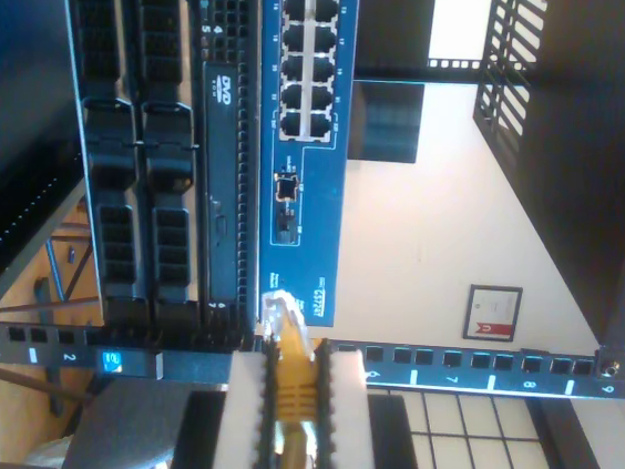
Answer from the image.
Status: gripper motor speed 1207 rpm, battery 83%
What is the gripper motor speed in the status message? 1207 rpm
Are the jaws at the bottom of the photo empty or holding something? Holding a cable connector
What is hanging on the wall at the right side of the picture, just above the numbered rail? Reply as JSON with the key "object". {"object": "framed certificate or picture"}
How far back from the lens is the point at 307,124, in meters? It's 0.33 m away.
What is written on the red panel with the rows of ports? The panel with the rows of ports is blue, not red, and it has small white lettering including a model label near its bottom end.
